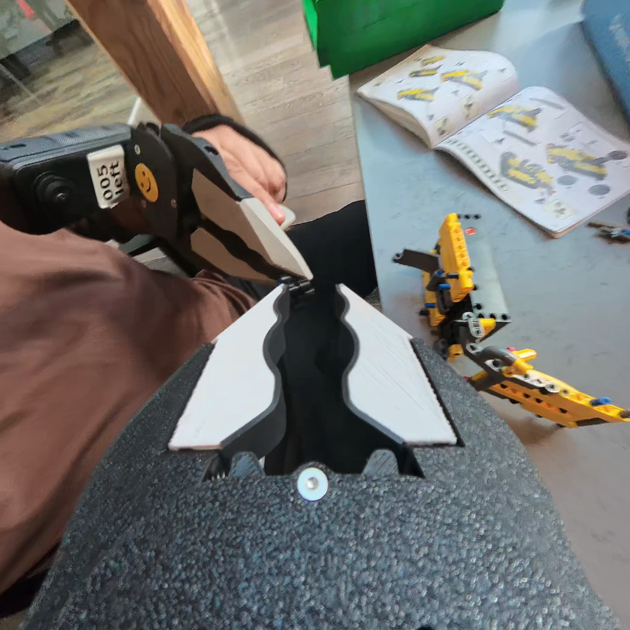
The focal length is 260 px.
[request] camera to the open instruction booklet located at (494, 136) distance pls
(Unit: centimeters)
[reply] 30.4
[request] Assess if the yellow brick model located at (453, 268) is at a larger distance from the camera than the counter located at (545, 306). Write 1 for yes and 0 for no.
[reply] 0
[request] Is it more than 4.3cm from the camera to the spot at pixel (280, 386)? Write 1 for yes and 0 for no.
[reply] 1
